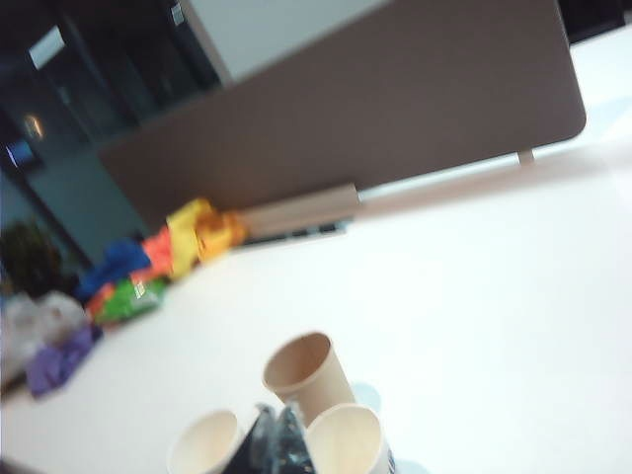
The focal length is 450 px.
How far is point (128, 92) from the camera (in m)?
3.84
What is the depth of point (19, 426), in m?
0.78
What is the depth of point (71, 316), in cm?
97.9
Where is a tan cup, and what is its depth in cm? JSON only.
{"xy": [306, 384], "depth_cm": 39.4}
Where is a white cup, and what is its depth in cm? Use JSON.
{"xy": [207, 444], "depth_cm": 40.5}
